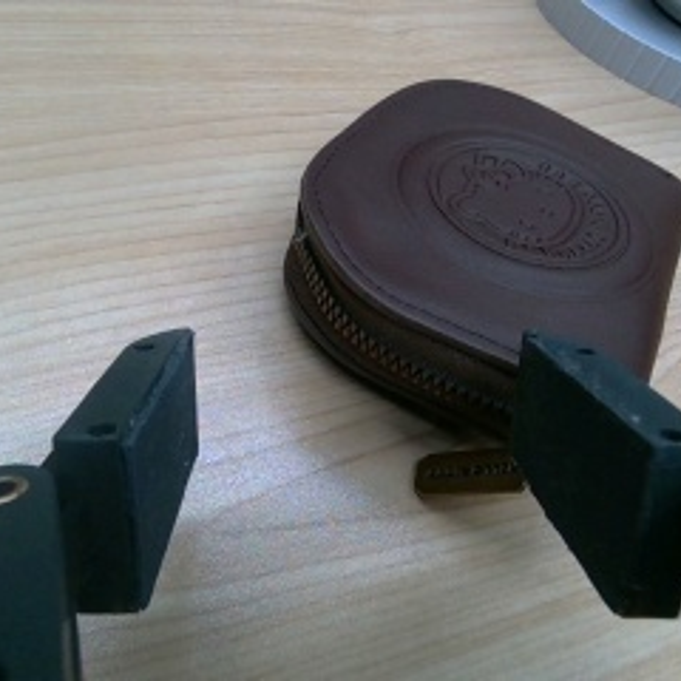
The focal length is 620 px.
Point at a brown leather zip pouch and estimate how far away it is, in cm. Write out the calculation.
Position in the image: (492, 225)
Opposite edges: (298, 208), (665, 306)
Size in the image = √((665 - 298)² + (306 - 208)²) = 380 px
Real size ≈ 8.5 cm
Depth = focal length × real size / size in the image = 620 × 8.5 / 380 = 13.9 cm
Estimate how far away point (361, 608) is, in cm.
11.5
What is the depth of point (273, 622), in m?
0.11
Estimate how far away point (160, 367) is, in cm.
8.5
